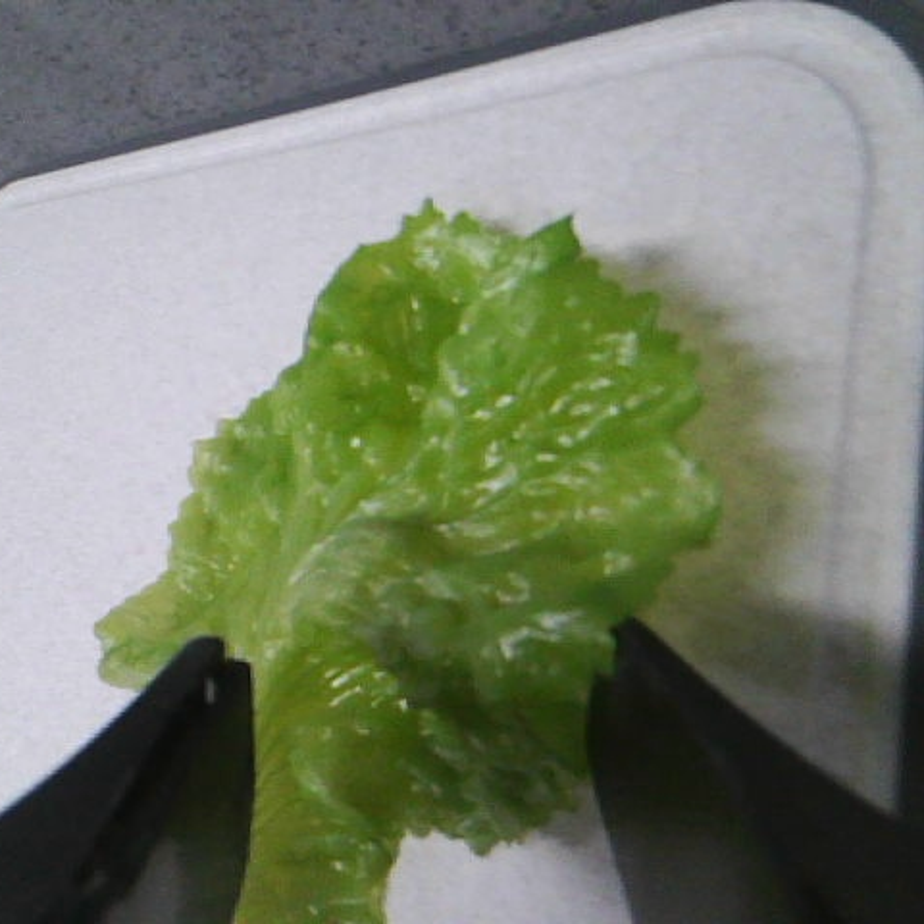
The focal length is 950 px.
I need the approach-axis distance from the fingertips to the lettuce located at 441,520.
The lettuce located at 441,520 is 1.2 inches ahead.
You're looking through the wrist camera. How would you move to aim straight at the lettuce located at 441,520?
Jog 0.1 inches right and 0.4 inches up.
